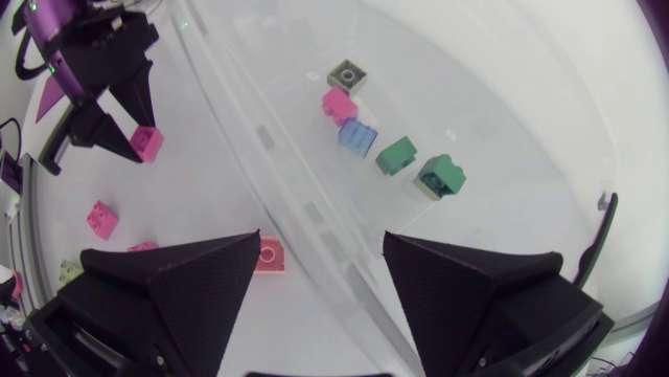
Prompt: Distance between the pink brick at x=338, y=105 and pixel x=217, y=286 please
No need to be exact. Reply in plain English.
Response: Estimated: 27cm.

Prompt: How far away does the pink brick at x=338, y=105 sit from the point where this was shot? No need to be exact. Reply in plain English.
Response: That's 29cm.

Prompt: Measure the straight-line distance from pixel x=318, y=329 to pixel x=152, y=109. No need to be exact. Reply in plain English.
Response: That's roughly 26cm.

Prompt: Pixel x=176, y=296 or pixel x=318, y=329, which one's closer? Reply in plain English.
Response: It's pixel x=176, y=296.

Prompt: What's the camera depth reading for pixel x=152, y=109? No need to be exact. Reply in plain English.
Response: 19cm from the camera.

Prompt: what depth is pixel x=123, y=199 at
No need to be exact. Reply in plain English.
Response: Pixel x=123, y=199 sits about 20cm away.

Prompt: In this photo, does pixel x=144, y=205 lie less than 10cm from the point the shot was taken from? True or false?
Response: false

